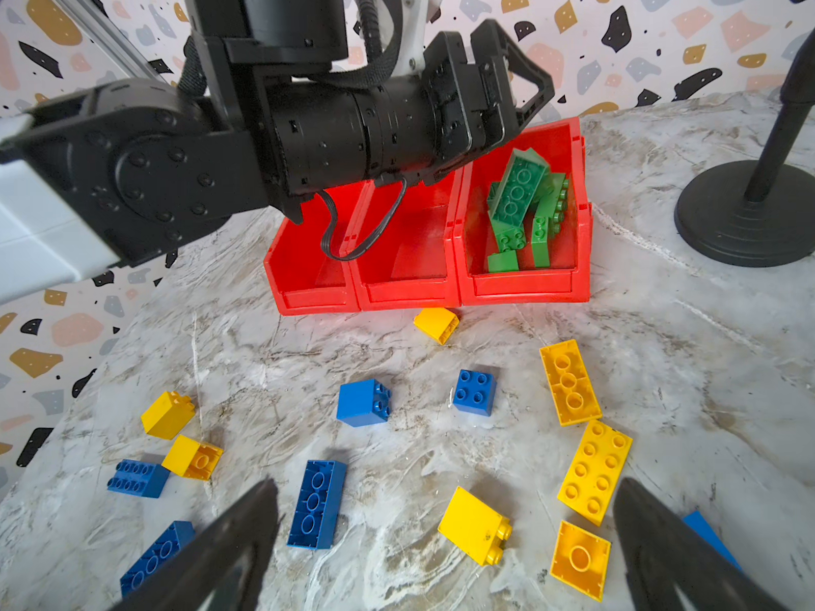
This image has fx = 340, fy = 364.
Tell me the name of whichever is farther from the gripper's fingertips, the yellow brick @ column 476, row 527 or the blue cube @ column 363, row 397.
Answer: The blue cube.
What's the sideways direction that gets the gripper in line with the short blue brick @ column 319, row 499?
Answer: Left.
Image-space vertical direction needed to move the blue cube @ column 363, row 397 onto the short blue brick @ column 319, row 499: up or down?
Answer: Down.
